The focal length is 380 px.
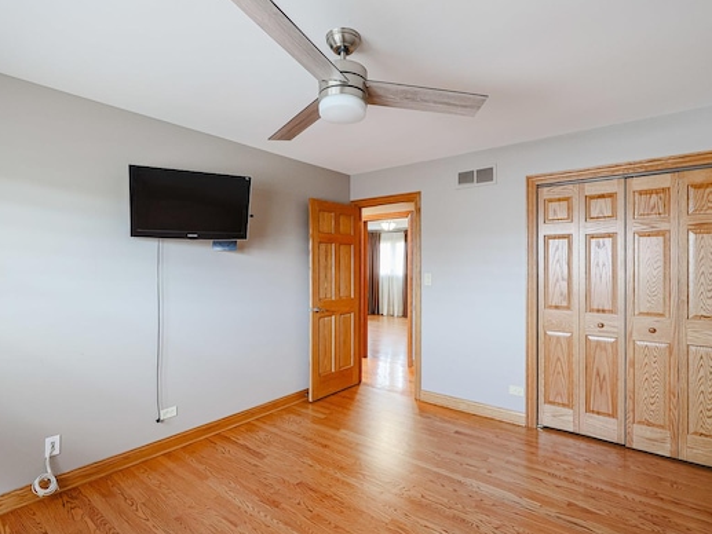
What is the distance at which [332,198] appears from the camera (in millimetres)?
4206

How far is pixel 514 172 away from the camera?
3.26 meters

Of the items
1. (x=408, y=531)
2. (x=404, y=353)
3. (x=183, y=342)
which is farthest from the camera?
(x=404, y=353)

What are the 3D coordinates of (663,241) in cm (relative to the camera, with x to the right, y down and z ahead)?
(219, -18, 266)

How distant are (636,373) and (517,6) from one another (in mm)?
2645

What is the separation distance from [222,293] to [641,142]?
3421 millimetres

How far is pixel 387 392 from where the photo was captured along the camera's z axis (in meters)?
4.08

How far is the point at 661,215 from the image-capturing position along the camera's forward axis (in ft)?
8.73

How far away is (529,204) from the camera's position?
317cm

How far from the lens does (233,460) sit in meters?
2.70

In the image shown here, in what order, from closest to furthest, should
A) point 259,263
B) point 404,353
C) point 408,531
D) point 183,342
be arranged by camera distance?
point 408,531 → point 183,342 → point 259,263 → point 404,353

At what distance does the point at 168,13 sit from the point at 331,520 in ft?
8.47

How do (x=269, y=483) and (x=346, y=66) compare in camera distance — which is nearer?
(x=346, y=66)

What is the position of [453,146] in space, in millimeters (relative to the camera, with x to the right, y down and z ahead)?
(873, -1077, 3339)

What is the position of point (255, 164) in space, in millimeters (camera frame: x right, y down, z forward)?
(-915, -936, 3428)

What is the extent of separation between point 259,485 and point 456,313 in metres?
2.19

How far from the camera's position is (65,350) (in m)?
2.36

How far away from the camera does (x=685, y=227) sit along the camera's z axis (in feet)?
8.45

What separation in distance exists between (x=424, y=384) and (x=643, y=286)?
205 centimetres

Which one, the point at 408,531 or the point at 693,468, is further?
the point at 693,468

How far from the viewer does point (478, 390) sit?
11.3 ft

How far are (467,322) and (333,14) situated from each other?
9.07ft

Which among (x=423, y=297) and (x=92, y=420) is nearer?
(x=92, y=420)
